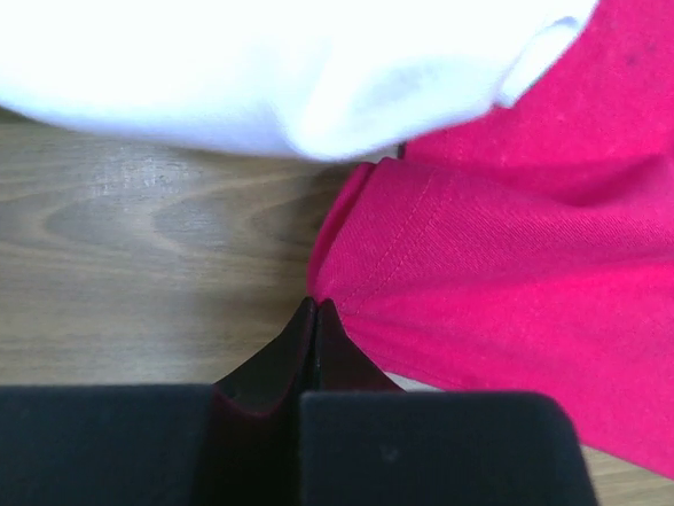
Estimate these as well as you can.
**From where this photo was taken, how far away is the spot at pixel x=328, y=199? Answer in a sentence.**
Along the camera's viewing axis, the spot at pixel x=328, y=199 is 6.6 in out.

**Does the camera see the spot at pixel x=582, y=233 from a shorter distance than the spot at pixel x=604, y=468?**
Yes

**distance from camera to the spot at pixel x=141, y=341? Answer in a sentence.**
The depth at the spot at pixel x=141, y=341 is 6.4 in.

**How much distance separates the camera from the spot at pixel x=571, y=360? Answer in a sentence.**
The z-distance from the camera to the spot at pixel x=571, y=360 is 7.3 in.

